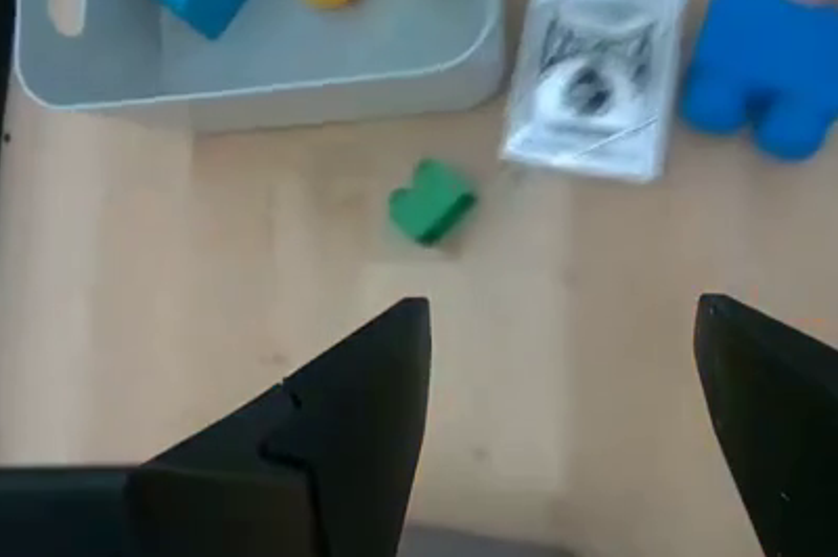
Prompt: How far off is the white packet @ <593, 70> from the hand's fingertips?
1) 0.20 meters 2) 0.06 meters 3) 0.11 meters
Response: 1)

